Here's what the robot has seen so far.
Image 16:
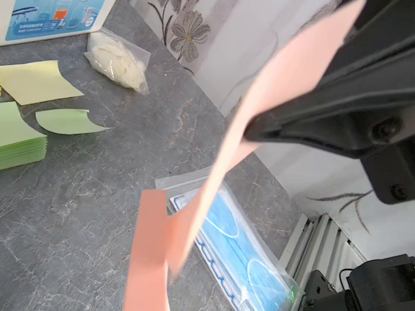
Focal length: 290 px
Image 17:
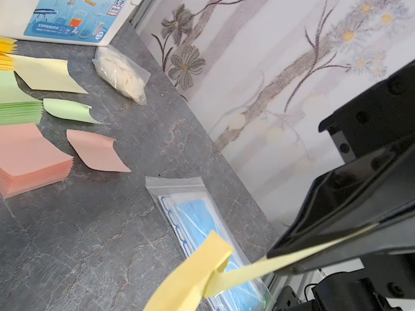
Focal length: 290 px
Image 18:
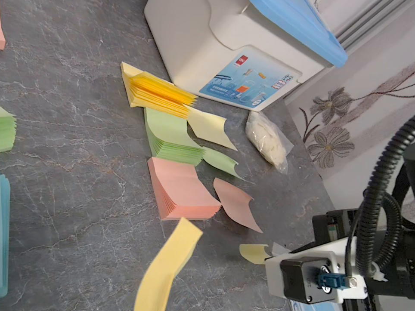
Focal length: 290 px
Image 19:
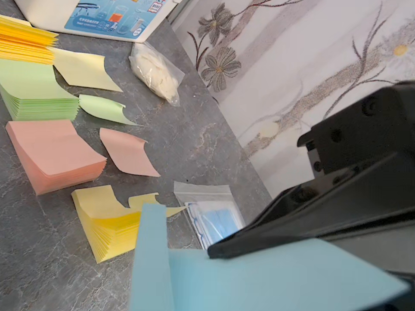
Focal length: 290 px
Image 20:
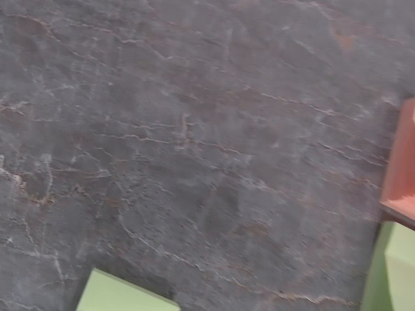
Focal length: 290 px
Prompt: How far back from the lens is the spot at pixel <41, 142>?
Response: approximately 145 mm

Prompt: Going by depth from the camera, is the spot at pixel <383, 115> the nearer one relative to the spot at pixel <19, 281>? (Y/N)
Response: N

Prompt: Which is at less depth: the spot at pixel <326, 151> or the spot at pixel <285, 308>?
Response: the spot at pixel <285, 308>

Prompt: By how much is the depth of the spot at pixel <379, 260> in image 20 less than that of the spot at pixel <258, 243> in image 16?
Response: 248 mm

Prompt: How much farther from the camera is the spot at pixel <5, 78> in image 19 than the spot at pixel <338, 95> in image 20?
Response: 54 mm

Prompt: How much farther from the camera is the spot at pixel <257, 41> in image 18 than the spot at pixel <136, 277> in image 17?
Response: 165 mm

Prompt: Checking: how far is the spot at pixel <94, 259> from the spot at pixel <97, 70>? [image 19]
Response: approximately 286 mm

